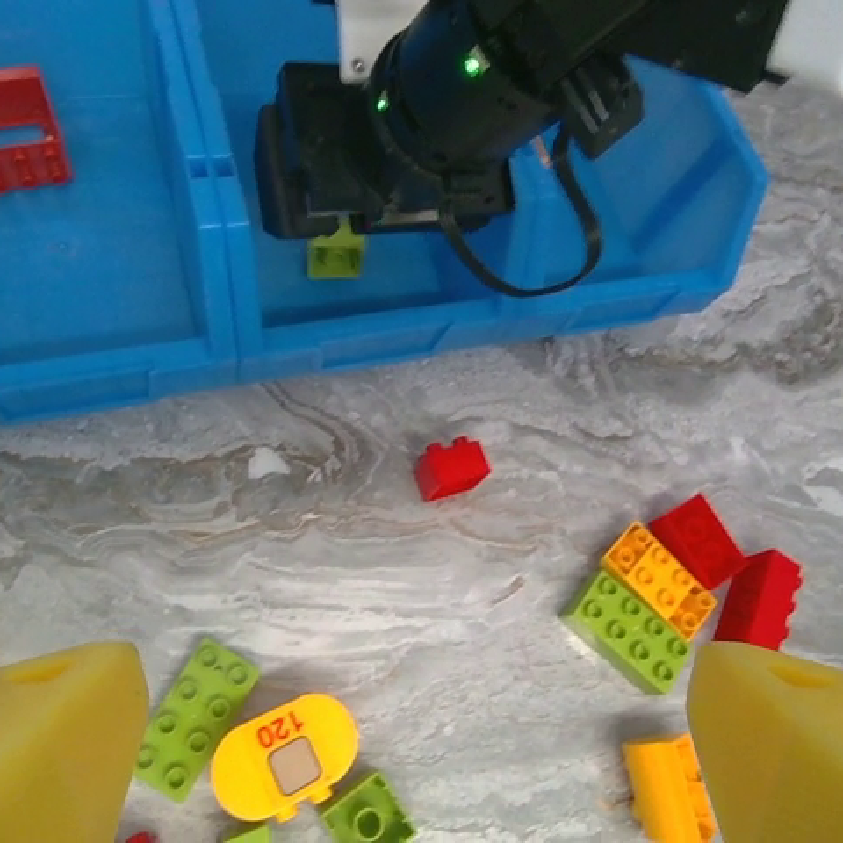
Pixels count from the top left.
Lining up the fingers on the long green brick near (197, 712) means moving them ninety-eight millimetres to the left and one hundred eighty millimetres down.
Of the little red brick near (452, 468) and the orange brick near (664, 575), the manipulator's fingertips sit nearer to the little red brick.
